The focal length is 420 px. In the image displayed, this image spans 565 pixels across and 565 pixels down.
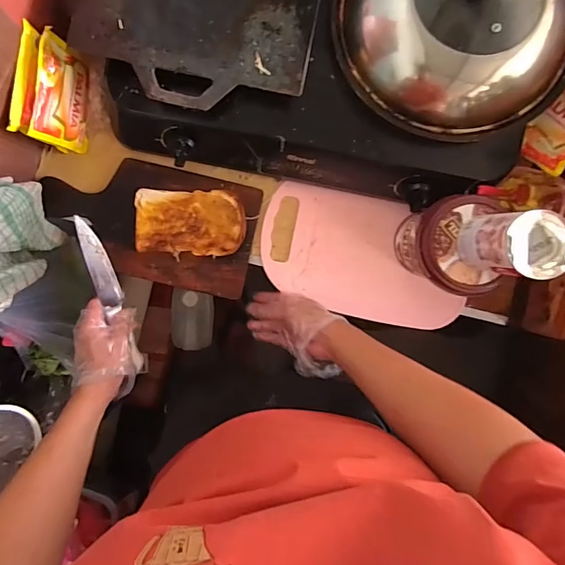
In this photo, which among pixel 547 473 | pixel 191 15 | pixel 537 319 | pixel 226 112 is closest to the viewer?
pixel 547 473

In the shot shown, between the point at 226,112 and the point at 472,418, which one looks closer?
the point at 472,418

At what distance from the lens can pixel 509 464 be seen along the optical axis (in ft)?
1.215

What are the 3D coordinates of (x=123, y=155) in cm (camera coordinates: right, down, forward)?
(-24.9, -20.0, 60.8)

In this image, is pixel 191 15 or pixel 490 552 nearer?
pixel 490 552

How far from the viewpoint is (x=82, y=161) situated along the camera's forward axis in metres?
0.606

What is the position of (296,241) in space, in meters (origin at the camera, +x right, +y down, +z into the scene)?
(0.018, -0.072, 0.671)

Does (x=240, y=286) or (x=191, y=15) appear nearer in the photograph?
(x=191, y=15)

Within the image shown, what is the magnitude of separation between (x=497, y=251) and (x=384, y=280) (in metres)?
0.242

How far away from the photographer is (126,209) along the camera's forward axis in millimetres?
599

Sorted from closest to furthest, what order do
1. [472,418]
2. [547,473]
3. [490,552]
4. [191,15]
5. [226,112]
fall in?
[490,552] → [547,473] → [472,418] → [191,15] → [226,112]

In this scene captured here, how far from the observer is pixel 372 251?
70.3cm

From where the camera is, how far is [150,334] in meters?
1.188

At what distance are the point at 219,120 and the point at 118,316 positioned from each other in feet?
1.029

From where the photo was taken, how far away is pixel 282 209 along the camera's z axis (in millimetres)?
661

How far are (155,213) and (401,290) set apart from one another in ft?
1.362

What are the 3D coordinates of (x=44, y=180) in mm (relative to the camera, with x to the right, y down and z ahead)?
(-364, -158, 587)

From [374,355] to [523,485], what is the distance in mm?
199

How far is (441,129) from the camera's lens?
0.554 metres

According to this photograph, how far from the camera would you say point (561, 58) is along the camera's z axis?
55.7 centimetres

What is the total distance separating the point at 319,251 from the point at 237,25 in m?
0.352

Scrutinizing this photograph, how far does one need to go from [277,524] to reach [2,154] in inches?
20.49

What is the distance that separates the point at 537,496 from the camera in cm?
33.8
